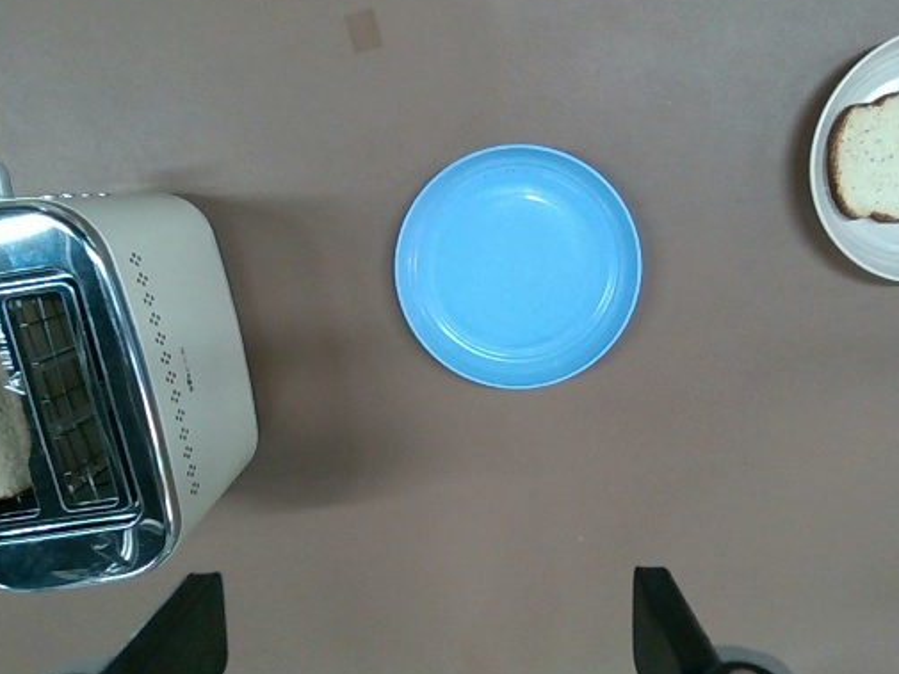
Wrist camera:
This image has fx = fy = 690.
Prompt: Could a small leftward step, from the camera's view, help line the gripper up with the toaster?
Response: yes

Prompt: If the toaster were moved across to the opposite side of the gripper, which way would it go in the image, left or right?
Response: right

